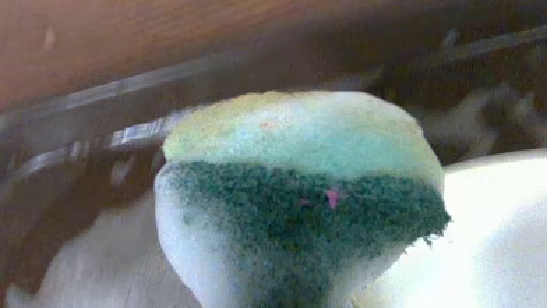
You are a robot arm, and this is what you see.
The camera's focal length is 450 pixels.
Measured from the camera, is the spot at (208, 52) farther than the spot at (318, 137)? Answer: Yes
What distance is the spot at (299, 127) from the camera at? (Unit: centimetres) Answer in a sentence. Answer: The camera is 8.0 cm from the spot at (299, 127).
Give the depth of the spot at (483, 9) relative to the camera. (Unit: centimetres) Answer in a sentence. Answer: The spot at (483, 9) sits about 12.1 cm away.
How far off is the spot at (229, 163) from whoever took this picture? (Unit: centimetres) Tell me briefly. Answer: Around 7.6 cm.
Report the point-to-point distance between the spot at (208, 52) and the spot at (483, 9). (Unit: centimetres) Answer in a sentence. Answer: I get 8.4 cm.
How much further away from here is the spot at (523, 250) than the spot at (229, 144)? (Unit: centimetres) Tell me briefly. Answer: Something like 2.7 cm.
